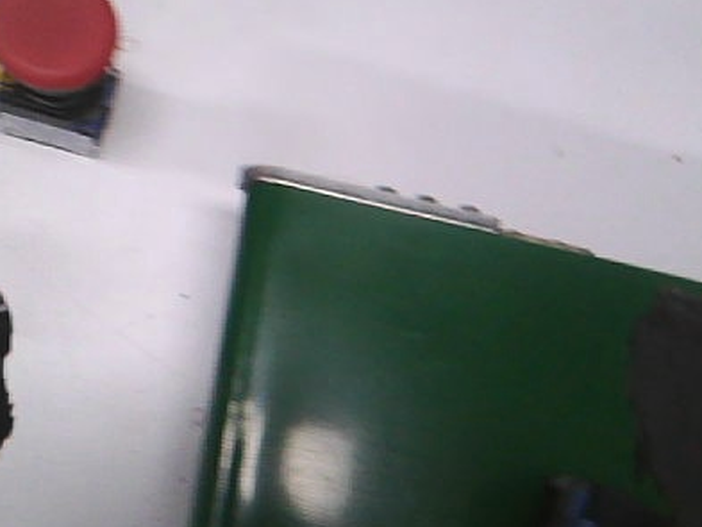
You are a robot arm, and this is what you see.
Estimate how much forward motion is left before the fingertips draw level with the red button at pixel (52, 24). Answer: Along the gripper's pointing direction, the red button at pixel (52, 24) lies ahead of the fingertips by 157mm.
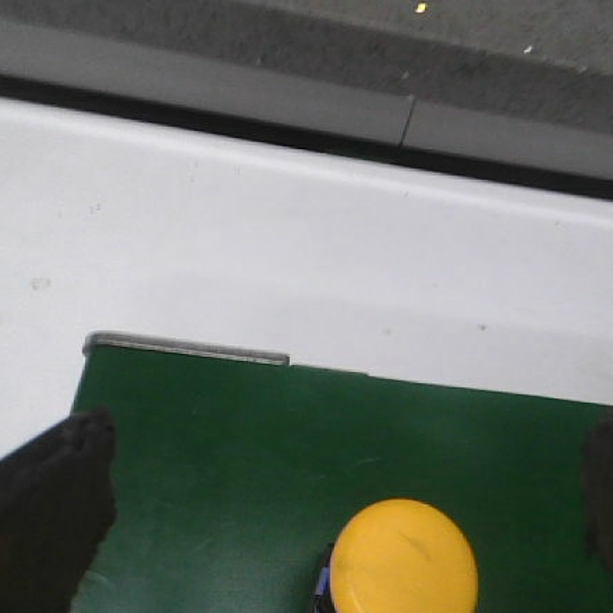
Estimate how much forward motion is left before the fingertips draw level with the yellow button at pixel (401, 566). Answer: Along the gripper's pointing direction, the yellow button at pixel (401, 566) lies ahead of the fingertips by 47mm.
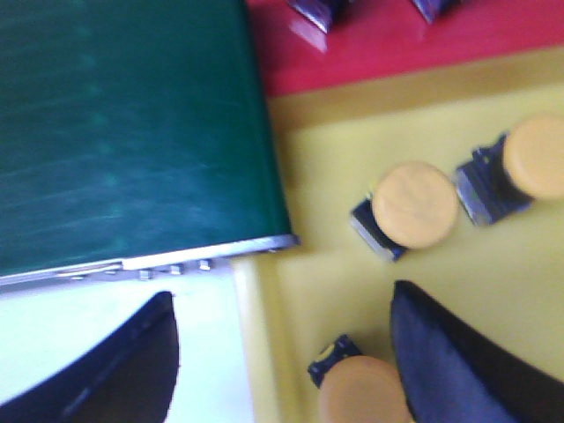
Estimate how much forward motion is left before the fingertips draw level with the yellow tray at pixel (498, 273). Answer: Along the gripper's pointing direction, the yellow tray at pixel (498, 273) lies ahead of the fingertips by 127mm.
